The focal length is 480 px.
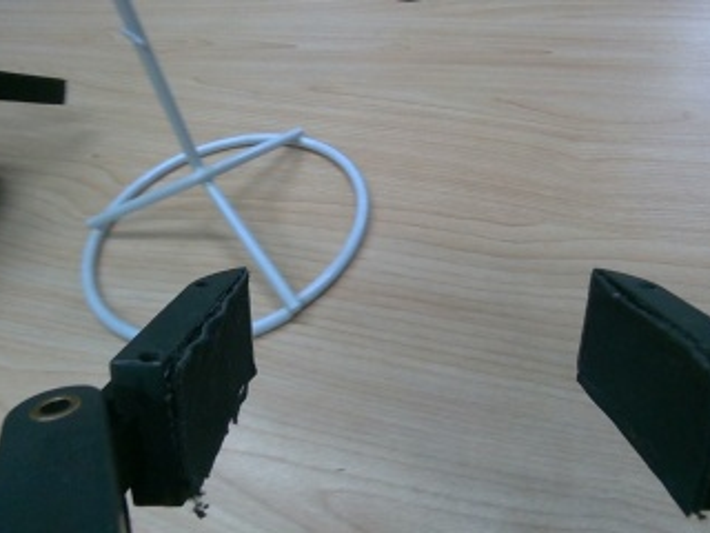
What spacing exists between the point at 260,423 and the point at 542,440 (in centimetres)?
9.2

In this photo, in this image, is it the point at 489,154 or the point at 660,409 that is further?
the point at 489,154

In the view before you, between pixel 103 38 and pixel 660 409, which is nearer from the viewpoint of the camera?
pixel 660 409

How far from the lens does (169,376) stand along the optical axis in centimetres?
6.5

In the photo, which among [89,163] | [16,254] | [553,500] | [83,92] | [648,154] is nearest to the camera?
[553,500]

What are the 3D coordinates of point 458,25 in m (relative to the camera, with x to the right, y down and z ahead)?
(0.072, -0.168, 0.332)

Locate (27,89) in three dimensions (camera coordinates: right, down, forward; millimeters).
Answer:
(-188, -102, 283)

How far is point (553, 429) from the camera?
0.149 m

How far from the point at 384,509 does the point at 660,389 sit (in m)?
0.095

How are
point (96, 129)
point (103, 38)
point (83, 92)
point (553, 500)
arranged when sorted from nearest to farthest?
point (553, 500) → point (96, 129) → point (83, 92) → point (103, 38)

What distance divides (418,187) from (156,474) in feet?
0.609

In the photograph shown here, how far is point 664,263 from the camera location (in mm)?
181

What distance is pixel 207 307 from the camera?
8.1 cm

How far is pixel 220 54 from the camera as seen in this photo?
1.173 ft

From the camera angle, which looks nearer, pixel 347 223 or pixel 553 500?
pixel 553 500

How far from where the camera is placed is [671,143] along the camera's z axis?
224 mm

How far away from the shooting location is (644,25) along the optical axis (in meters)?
0.297

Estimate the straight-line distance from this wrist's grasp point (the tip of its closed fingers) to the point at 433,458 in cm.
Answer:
6.6

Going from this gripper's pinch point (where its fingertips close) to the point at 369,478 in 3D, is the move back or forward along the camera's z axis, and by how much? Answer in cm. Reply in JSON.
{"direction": "forward", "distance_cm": 3.7}

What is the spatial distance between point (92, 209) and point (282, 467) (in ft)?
0.598

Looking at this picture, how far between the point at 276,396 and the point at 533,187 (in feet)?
0.477

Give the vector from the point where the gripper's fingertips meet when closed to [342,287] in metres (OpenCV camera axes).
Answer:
(-0.018, 0.002, 0.087)

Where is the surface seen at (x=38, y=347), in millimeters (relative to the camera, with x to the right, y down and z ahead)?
(-131, 34, 205)

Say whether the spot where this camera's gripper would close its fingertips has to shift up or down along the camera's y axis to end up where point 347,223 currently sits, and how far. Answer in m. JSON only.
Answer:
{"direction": "up", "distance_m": 0.026}

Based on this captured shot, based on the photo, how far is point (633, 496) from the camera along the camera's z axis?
0.133 m

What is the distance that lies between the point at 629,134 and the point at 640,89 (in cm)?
4.2

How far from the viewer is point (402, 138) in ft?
0.847
